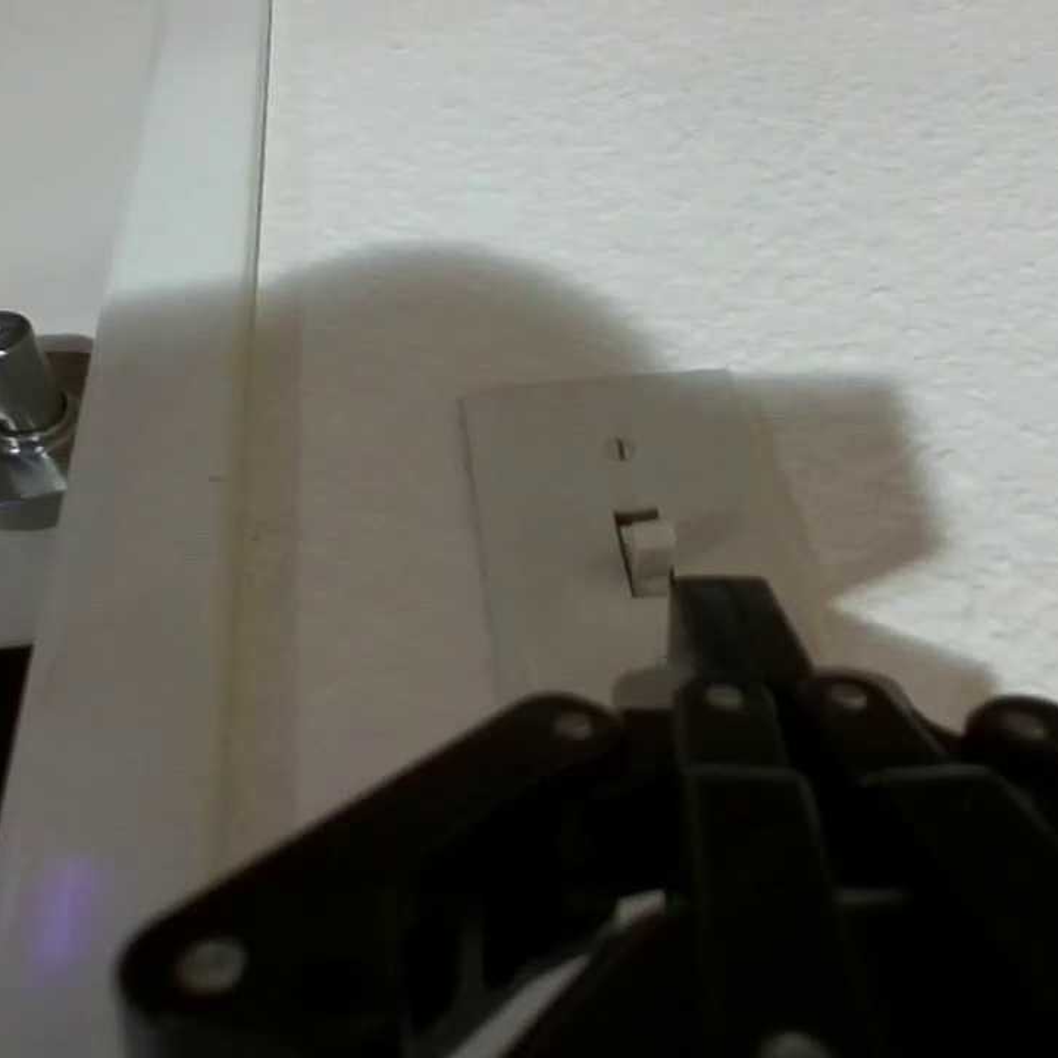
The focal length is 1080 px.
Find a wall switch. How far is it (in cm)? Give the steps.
Location: (622, 465)
Endpoints: (482, 556), (798, 518)
Span in pixels = √((798 − 482)² + (556 − 518)²) = 318 px
True span ≈ 7.3 cm
Depth = focal length × true span ÷ span in pixels = 1080 × 7.3 ÷ 318 = 24.8 cm
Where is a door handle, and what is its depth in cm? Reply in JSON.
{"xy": [2, 431], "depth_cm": 43.2}
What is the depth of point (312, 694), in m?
0.214
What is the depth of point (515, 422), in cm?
25.9
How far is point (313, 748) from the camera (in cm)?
20.6
